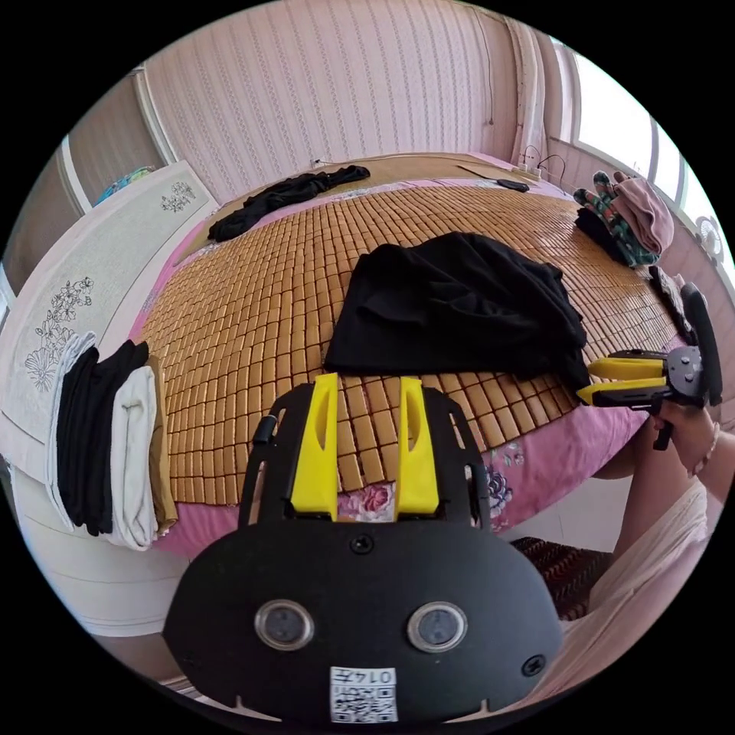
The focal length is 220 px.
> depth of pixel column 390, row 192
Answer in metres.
0.615 metres
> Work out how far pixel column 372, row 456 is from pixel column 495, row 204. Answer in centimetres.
83.5 centimetres
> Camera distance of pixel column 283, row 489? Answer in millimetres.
63 millimetres
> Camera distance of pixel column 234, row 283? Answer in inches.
18.2 inches
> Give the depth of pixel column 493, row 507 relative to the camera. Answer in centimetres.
18.9 centimetres
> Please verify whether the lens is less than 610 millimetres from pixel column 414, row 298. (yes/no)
yes
